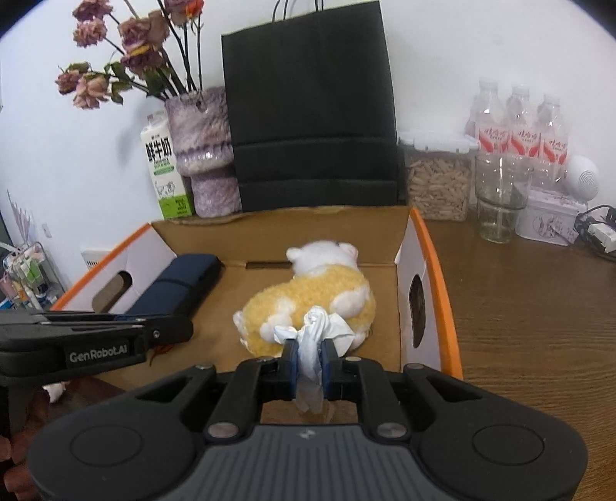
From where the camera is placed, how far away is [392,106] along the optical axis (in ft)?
1.01

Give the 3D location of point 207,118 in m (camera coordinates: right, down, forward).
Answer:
(-0.167, -0.262, 0.399)

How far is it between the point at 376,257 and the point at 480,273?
12.2cm

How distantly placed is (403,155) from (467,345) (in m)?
0.27

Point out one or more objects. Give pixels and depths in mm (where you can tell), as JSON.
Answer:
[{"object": "glass jar", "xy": [501, 197]}, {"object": "black paper bag", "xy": [310, 104], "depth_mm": 347}, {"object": "plush toy", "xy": [312, 300]}, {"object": "crumpled white tissue", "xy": [312, 339], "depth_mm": 137}]

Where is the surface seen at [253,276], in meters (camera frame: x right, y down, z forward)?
(-0.063, -0.002, 0.325)

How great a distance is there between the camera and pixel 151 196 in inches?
26.60

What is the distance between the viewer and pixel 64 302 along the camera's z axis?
0.21m

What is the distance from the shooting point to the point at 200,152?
16.73 inches

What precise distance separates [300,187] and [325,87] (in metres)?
0.16

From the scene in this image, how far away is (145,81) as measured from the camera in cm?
35.7

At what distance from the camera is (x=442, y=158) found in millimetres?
336

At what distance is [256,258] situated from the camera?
1.110 ft

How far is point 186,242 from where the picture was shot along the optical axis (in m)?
0.35

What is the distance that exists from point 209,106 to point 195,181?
5.64 inches

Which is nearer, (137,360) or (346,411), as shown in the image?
(137,360)

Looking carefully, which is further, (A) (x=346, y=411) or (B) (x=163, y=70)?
(B) (x=163, y=70)

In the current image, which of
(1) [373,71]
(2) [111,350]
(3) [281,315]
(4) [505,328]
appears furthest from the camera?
(1) [373,71]
